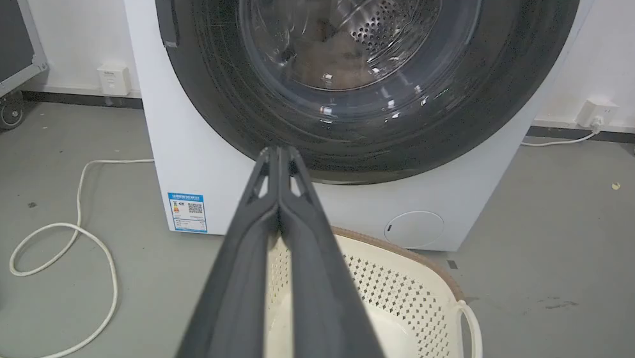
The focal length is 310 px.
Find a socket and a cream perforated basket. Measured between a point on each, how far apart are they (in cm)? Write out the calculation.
Socket: at (596, 107), depth ≈ 102.0 cm
Cream perforated basket: at (412, 296), depth ≈ 51.9 cm
Offset across the image ≈ 93.0 cm
Depth offset = 102.0 - 51.9 = 50.1 cm
Total distance = √(offset across the image² + depth offset²) = √(93.0² + 50.1²) = 105.6 cm
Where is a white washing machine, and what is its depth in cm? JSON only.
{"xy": [350, 36], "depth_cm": 45.7}
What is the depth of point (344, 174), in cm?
48.6
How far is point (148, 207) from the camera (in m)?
0.75
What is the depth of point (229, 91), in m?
0.45
